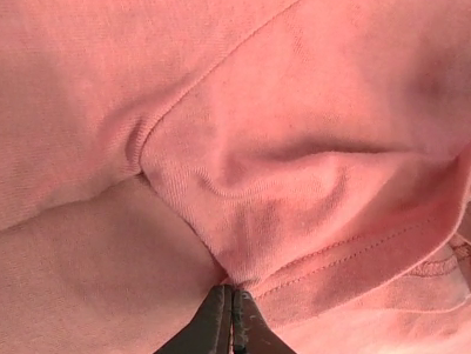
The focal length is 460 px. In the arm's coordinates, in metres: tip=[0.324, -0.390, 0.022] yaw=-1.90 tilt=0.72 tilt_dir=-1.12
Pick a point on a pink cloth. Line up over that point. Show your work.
Pink cloth: pixel (102, 137)
Going straight down, the gripper lands at: (226, 294)
Error right in the image ≈ -0.037 m
Error up in the image ≈ 0.055 m
Image right, in the arm's axes = (cos(yaw), sin(yaw)) = (cos(-1.90), sin(-1.90)) = (-0.323, -0.946)
Image up, in the arm's axes = (-sin(yaw), cos(yaw)) = (0.946, -0.323)
Move = error right · image right + error up · image up = -0.037 · (-0.323, -0.946) + 0.055 · (0.946, -0.323) = (0.064, 0.017) m
New position = tip + move = (0.324, -0.390) + (0.064, 0.017) = (0.388, -0.373) m
Distance to move = √(0.064² + 0.017²) = 0.066 m
Lined up to begin with (within 0.02 m)? 0.066 ≥ 0.02, so no
